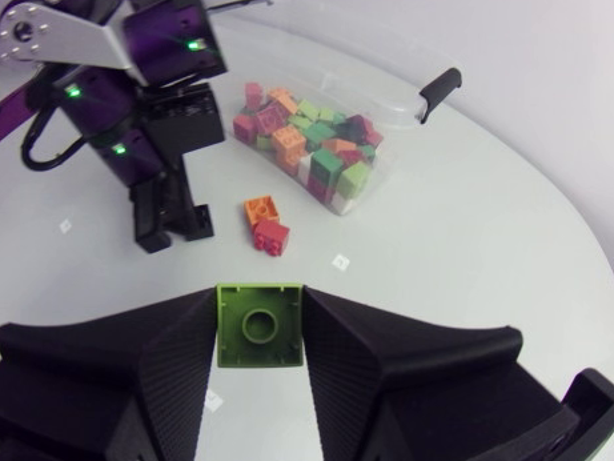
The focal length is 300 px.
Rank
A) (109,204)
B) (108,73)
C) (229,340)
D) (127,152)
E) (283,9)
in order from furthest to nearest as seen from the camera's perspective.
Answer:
(283,9), (109,204), (127,152), (108,73), (229,340)

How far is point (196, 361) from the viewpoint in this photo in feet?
0.23

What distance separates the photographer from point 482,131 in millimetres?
525

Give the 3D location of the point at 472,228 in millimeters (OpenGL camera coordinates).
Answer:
(234, 0, -383)

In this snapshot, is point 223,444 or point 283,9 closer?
point 223,444

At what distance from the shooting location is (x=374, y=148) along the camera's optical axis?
9.51 inches

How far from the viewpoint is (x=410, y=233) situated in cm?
36.3

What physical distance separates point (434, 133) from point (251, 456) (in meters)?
0.53

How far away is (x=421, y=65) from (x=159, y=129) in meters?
0.30

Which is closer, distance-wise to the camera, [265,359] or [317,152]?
[265,359]

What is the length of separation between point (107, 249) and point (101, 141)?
0.18 meters

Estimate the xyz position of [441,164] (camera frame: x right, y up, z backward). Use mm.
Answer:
(218, 101, -443)

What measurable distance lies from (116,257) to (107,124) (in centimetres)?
18.4

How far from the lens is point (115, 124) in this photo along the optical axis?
16.6 centimetres

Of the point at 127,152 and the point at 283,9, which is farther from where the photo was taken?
the point at 283,9

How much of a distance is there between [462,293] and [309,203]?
22.0 cm

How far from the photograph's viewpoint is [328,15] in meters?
0.33

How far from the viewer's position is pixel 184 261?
0.30 m

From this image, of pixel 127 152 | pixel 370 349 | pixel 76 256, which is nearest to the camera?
pixel 370 349

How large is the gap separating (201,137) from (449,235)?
0.32 m

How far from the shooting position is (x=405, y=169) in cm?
42.3

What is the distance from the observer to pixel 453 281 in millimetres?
335

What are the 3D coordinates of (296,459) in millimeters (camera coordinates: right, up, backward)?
(-1, -207, -217)
